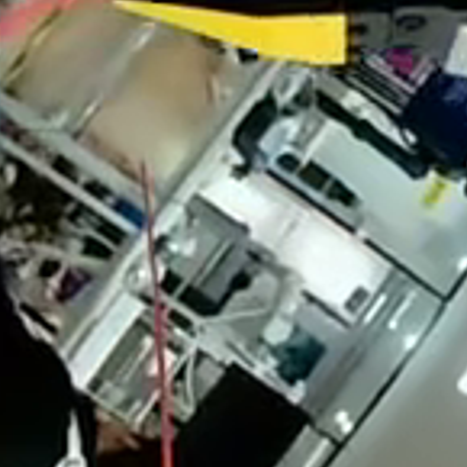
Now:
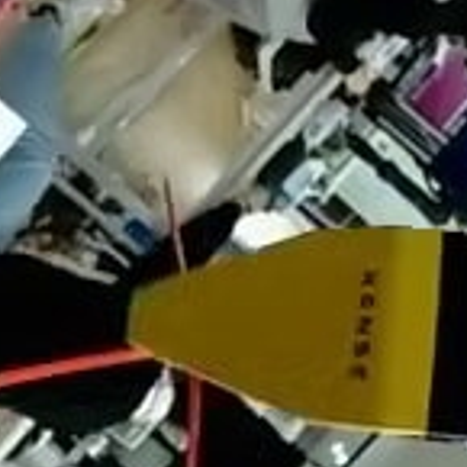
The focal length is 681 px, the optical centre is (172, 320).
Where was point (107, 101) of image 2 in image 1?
[75, 84]
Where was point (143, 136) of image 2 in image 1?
[116, 119]
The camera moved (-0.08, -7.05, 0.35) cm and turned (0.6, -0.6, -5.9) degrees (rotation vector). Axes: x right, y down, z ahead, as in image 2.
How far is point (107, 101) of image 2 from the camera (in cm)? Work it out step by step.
In image 1: (75, 84)
Lens distortion: too large to triangulate
Depth by eye ≈ 258.2 cm
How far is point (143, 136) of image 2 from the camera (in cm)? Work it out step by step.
In image 1: (116, 119)
Lens distortion: too large to triangulate
Depth by eye ≈ 325.0 cm
